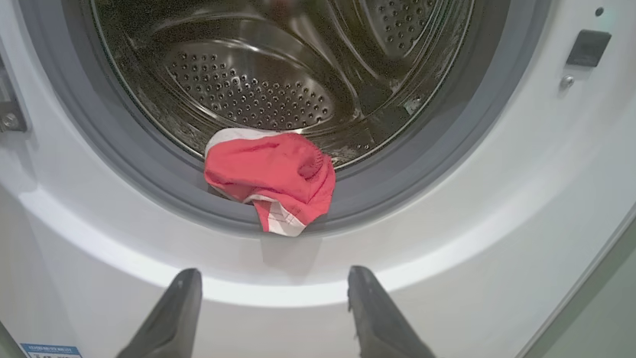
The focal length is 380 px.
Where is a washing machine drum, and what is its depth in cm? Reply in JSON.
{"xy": [360, 57], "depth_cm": 59.3}
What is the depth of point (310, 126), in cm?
65.4
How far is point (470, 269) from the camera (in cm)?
35.5
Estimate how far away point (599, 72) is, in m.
0.254
